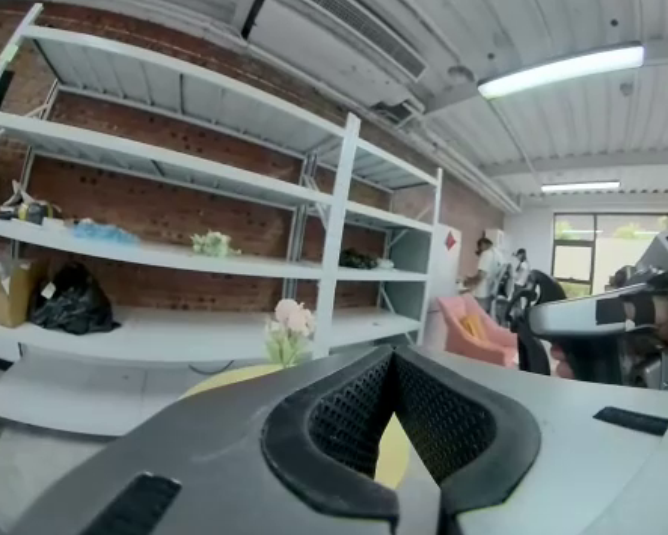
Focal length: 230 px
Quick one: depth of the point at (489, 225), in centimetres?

The point at (489, 225) sits about 411.0 cm away.

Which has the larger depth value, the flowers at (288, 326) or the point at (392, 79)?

The point at (392, 79).

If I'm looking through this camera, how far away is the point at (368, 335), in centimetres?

The depth is 158.4 cm.

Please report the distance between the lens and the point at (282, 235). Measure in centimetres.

184.9 cm.

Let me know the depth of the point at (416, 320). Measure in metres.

Roughly 2.024 m.

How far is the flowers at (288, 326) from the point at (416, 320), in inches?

About 68.7 in.

